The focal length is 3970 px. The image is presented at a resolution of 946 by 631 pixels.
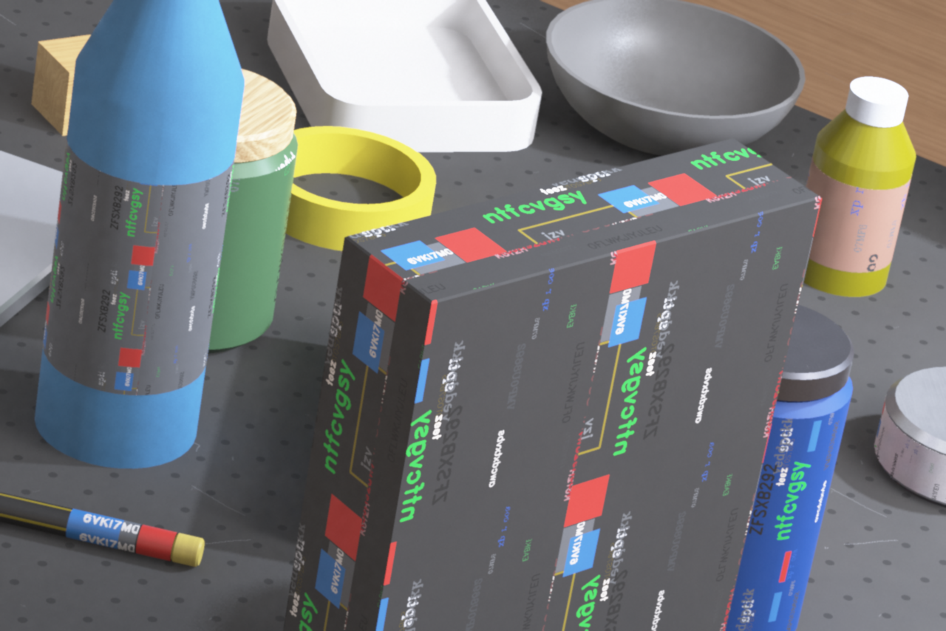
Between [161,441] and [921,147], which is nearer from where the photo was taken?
[161,441]

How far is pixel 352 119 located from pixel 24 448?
1.197ft

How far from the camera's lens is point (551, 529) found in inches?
61.65

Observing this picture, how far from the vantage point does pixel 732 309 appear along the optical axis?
1.571 meters

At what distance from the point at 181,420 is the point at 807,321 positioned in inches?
11.81

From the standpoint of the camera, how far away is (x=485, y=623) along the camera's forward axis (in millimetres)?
1568

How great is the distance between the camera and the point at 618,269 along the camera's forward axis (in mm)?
1513

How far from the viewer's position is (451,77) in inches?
87.40

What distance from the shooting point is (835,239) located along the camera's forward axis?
2.062m

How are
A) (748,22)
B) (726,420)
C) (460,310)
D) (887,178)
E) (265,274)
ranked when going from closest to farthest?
(460,310) → (726,420) → (265,274) → (887,178) → (748,22)

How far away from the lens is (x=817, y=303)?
2.066 metres

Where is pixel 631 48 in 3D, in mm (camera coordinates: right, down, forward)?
(90, -151, 2248)

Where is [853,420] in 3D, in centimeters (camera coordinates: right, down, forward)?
(18.9, 5.2, 196.9)

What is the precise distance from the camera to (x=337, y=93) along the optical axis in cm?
212.6

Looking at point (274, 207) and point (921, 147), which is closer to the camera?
point (274, 207)

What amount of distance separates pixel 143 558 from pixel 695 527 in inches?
10.94

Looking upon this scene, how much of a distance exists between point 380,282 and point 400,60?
76.5 cm
